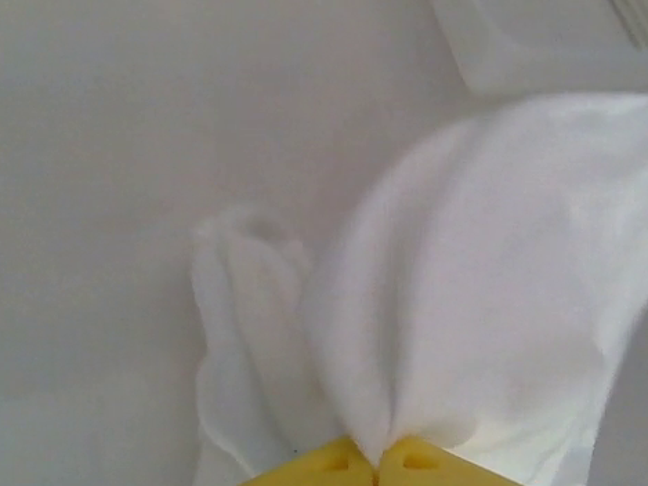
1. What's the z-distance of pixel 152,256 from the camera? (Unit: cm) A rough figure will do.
41 cm
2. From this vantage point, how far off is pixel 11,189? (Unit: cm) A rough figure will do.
41 cm
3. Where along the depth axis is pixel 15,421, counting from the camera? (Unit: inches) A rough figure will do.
14 in
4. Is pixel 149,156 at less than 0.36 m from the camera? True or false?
false
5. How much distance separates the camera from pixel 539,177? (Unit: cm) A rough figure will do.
16 cm
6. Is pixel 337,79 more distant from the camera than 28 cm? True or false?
true
